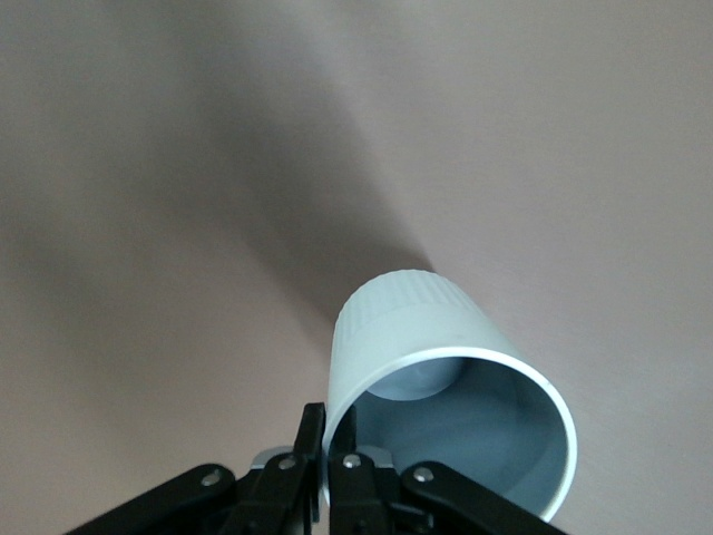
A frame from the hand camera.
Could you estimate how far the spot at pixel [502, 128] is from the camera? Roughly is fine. About 25 cm
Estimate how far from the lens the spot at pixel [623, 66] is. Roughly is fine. About 24 cm
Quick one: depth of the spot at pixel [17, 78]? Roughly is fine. About 28 cm
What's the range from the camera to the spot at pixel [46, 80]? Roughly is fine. About 28 cm
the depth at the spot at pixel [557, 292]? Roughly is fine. About 26 cm
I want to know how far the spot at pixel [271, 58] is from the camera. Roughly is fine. About 26 cm
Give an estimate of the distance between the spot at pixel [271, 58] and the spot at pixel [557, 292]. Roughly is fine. About 23 cm
